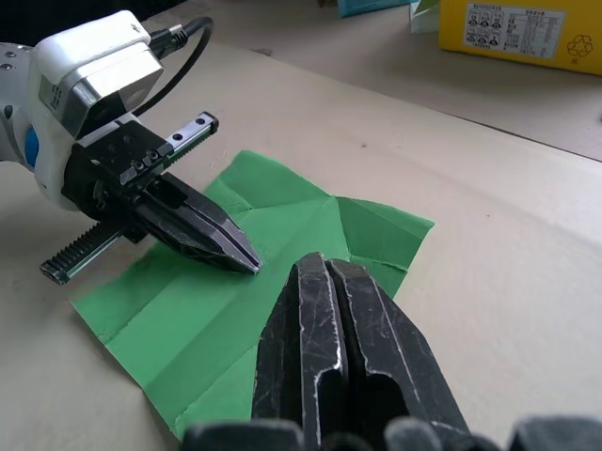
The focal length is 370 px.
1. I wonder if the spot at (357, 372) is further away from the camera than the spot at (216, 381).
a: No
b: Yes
a
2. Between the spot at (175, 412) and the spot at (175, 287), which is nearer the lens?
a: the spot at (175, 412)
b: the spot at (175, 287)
a
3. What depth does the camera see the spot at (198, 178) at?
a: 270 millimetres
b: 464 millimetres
a
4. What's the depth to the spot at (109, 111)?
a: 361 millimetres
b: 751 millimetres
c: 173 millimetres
c
